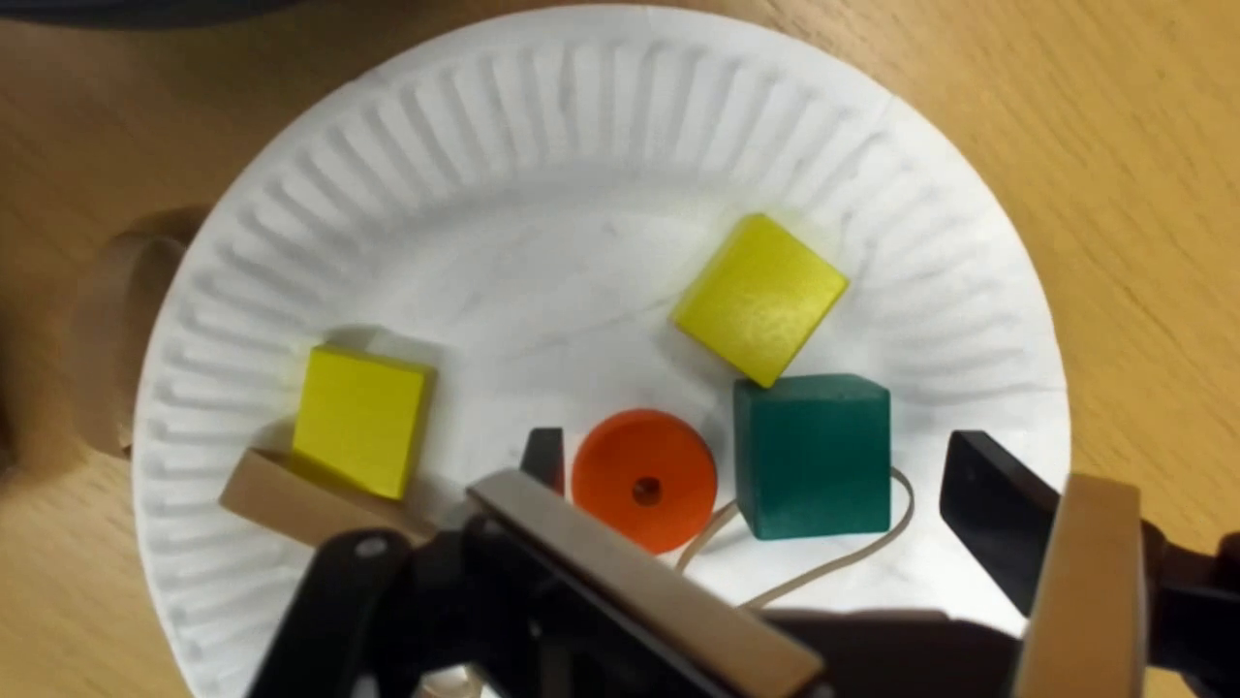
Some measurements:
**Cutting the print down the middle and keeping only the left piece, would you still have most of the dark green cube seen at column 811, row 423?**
no

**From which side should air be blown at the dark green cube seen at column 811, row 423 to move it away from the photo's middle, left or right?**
left

